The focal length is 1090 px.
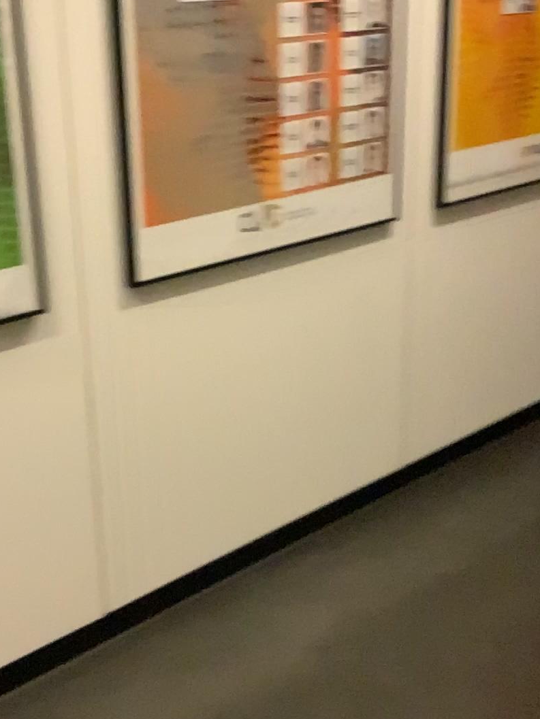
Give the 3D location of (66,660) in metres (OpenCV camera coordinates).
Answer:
(-0.46, 0.68, 2.45)

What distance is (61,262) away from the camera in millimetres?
2224

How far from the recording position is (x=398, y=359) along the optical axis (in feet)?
10.4

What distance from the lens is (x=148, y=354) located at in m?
2.46

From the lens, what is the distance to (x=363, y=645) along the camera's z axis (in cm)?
254

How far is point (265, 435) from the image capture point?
2.82 metres

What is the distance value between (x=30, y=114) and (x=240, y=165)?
579 millimetres

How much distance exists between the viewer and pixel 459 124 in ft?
10.2

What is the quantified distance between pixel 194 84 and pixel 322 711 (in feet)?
4.47

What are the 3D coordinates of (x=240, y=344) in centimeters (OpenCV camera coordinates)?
(-7, -4, 267)

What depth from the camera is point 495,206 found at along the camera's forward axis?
335 cm

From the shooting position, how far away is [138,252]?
2.36 metres

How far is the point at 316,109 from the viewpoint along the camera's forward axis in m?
2.65

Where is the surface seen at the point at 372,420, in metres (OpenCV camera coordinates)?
(0.29, 0.17, 3.15)
